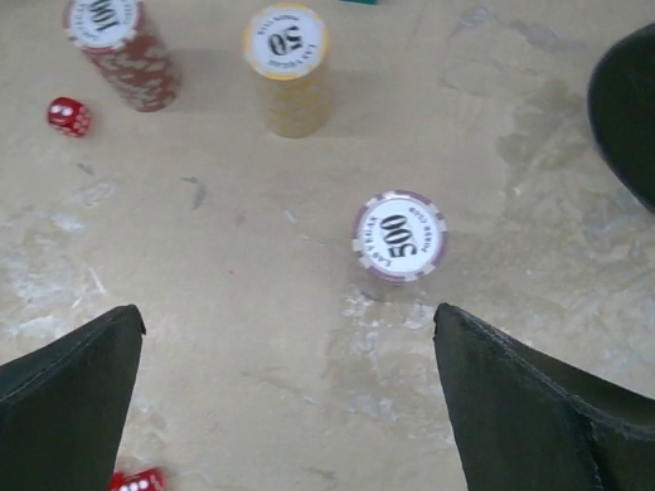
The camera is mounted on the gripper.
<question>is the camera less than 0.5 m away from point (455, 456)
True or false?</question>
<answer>true</answer>
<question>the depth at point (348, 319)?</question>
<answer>roughly 0.294 m</answer>
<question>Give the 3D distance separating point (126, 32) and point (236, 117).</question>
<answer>roughly 0.080 m</answer>
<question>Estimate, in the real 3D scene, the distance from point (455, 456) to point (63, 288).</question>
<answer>roughly 0.230 m</answer>
